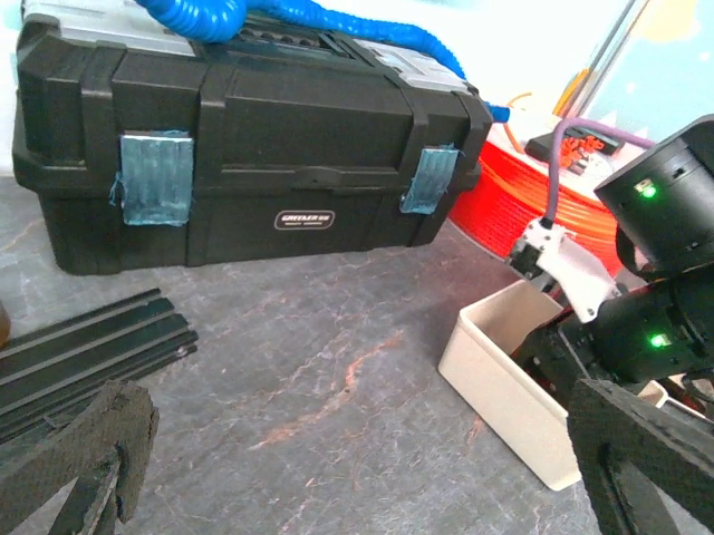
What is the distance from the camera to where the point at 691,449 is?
65 mm

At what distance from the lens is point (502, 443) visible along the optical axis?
0.348m

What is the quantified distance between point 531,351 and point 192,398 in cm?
24.5

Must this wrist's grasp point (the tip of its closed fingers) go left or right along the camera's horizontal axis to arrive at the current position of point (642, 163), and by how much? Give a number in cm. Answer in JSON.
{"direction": "right", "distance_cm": 14.1}

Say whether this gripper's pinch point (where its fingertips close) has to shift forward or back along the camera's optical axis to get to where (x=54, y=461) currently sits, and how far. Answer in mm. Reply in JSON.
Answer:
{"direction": "back", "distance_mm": 28}

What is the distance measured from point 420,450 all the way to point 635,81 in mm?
701

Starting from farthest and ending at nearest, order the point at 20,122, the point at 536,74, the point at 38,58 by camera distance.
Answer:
the point at 536,74 > the point at 20,122 > the point at 38,58

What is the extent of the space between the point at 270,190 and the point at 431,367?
0.208 meters

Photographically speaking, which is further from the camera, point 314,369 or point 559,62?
point 559,62

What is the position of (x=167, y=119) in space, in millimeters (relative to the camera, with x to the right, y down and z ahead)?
(-133, -104, 293)

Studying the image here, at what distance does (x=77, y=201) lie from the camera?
0.978 ft

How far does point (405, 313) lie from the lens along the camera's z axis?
17.13 inches

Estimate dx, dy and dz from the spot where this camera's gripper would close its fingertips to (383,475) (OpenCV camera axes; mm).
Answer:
(13, 107, 205)

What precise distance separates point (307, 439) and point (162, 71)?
267 mm

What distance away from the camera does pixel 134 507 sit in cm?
9.1

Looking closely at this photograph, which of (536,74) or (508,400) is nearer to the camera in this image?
(508,400)

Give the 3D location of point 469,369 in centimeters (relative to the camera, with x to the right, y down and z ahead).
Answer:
(8.6, 8.0, 35.8)

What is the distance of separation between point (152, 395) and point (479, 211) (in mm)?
426

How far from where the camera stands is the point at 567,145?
55.6 centimetres

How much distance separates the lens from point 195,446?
0.280 metres

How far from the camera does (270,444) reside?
29.5 centimetres

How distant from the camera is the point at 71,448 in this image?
0.071 m

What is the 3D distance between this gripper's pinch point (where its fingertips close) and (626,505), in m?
0.051

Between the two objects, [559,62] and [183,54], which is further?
[559,62]

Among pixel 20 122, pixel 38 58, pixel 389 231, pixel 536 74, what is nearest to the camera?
pixel 38 58

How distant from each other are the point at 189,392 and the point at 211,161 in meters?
0.168

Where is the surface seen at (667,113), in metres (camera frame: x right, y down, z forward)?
(0.473, -0.248, 0.669)
